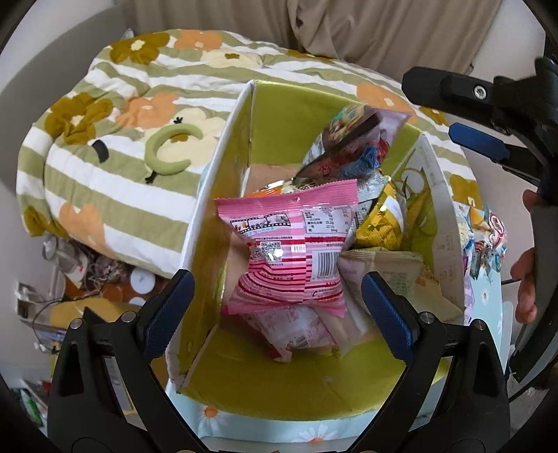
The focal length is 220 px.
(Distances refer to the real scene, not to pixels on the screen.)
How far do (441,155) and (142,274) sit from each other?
1.354 metres

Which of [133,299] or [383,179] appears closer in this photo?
[383,179]

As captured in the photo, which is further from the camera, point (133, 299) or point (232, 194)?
point (133, 299)

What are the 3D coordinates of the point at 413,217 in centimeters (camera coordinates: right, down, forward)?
(17.7, 0.7, 24.2)

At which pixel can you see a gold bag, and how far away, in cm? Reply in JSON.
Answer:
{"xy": [380, 222], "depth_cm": 19.2}

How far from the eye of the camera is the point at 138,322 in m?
0.060

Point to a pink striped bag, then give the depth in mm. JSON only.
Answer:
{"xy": [296, 250], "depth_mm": 147}

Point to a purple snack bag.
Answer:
(352, 142)

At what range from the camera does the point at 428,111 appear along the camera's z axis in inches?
31.88

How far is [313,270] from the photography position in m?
0.147

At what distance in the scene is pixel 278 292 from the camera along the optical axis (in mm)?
151

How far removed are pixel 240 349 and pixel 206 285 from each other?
3.00 inches

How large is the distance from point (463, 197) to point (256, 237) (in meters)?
0.861

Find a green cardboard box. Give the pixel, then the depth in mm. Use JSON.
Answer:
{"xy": [279, 390], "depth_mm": 127}

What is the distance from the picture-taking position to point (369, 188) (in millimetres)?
218

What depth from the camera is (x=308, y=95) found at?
0.227 meters

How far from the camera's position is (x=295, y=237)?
0.151m

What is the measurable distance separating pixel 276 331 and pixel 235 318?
0.058m

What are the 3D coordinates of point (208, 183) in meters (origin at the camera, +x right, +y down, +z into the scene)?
(-0.052, -0.021, 0.151)

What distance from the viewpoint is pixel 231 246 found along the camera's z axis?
24.9 cm

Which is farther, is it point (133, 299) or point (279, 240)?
point (133, 299)
